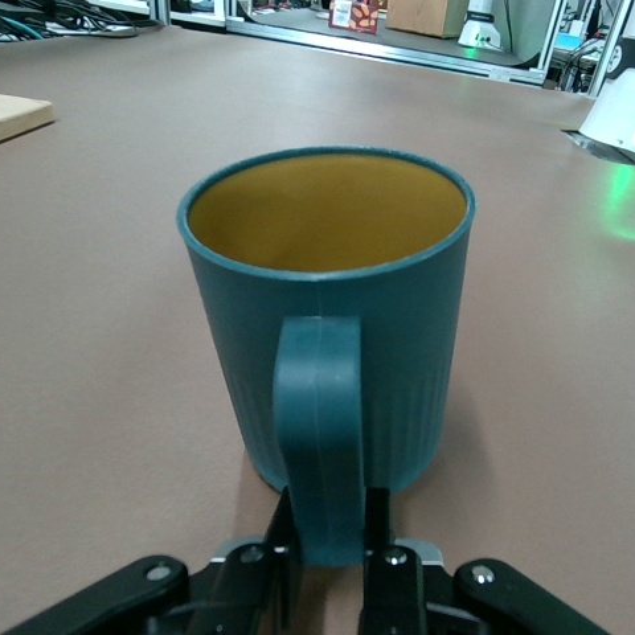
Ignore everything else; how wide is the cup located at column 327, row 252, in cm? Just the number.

6.5

